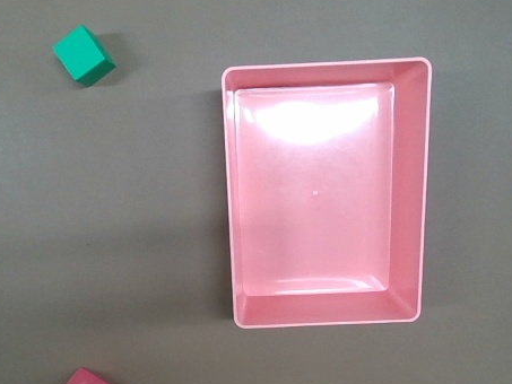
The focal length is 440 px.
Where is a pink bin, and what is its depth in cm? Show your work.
Location: (327, 138)
Edges: (228, 197), (425, 189)
Size in the image = sqrt((425 - 228)^2 + (197 - 189)^2) = 197 px
Actual size ≈ 25.6 cm
Depth = focal length * actual size / size in the image = 440 * 25.6 / 197 = 57.2 cm
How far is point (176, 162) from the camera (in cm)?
62.2
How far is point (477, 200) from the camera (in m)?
0.624
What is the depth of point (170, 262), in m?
0.656
